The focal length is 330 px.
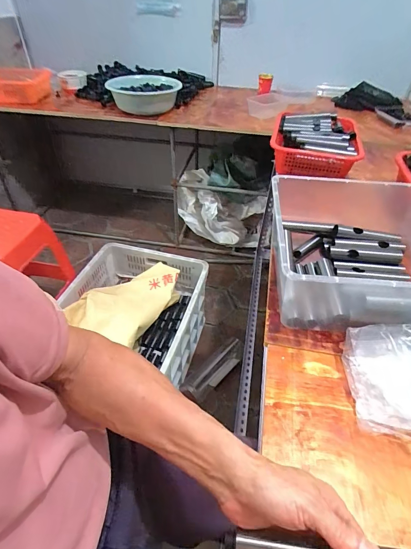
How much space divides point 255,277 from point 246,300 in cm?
19.6

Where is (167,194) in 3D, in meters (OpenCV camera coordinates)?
(-0.245, -0.520, 2.127)

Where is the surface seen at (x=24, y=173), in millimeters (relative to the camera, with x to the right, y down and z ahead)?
(-936, -521, 1689)

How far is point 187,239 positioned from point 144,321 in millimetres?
840

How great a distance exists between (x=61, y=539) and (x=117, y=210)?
1.886 m

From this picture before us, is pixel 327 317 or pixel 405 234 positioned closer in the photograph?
pixel 327 317

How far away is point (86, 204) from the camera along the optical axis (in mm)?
1979

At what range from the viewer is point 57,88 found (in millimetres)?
1493

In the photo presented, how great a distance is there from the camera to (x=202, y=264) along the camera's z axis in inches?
48.35

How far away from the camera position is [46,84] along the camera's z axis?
1402 mm

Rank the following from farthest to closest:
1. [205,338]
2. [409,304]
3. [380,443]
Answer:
[205,338]
[409,304]
[380,443]

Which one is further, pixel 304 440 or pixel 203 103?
pixel 203 103

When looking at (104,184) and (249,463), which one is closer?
(249,463)

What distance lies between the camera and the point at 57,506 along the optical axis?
321 millimetres

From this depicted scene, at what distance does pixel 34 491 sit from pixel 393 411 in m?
0.423

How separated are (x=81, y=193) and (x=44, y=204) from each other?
21.7 cm

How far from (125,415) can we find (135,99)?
4.068ft

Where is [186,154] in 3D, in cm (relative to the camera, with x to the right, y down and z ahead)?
(-11.3, -72.3, 197.0)

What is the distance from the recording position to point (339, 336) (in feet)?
1.800

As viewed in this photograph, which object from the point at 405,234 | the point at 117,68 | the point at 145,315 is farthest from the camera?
the point at 117,68

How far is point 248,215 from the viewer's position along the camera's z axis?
1.608 metres

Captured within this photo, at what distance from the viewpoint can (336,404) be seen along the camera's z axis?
46.7cm

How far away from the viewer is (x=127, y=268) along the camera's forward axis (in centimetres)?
132.4
